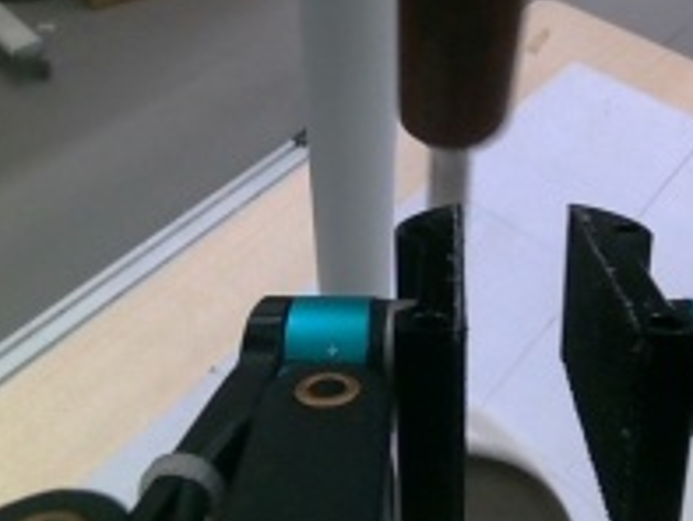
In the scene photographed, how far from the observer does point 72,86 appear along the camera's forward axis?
1613 millimetres

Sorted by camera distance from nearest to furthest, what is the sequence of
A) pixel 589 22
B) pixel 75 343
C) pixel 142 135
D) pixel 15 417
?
pixel 15 417
pixel 75 343
pixel 589 22
pixel 142 135

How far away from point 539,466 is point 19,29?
1523 mm

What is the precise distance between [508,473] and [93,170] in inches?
48.31

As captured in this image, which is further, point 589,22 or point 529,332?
point 589,22

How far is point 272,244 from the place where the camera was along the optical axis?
50.6 cm

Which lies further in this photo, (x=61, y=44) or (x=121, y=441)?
(x=61, y=44)

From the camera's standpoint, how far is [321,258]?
184mm

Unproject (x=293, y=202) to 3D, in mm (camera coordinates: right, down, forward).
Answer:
(-34, -40, 536)

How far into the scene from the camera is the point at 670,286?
46.9 centimetres

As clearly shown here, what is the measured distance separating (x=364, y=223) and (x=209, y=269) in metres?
0.34

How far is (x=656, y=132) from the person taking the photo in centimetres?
56.6

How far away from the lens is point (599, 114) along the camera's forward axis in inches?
22.84

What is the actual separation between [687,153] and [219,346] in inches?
14.56

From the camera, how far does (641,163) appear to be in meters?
0.54

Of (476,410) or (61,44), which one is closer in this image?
(476,410)

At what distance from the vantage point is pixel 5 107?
5.143 feet

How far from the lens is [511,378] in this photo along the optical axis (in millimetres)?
429

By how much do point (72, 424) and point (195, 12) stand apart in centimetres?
152.7

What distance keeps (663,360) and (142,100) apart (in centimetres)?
160.4

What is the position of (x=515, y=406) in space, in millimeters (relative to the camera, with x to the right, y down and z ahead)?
(94, 81, 417)

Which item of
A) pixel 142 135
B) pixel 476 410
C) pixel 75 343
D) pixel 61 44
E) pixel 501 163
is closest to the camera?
pixel 476 410

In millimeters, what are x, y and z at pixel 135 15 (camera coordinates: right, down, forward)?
(-469, -554, 1780)
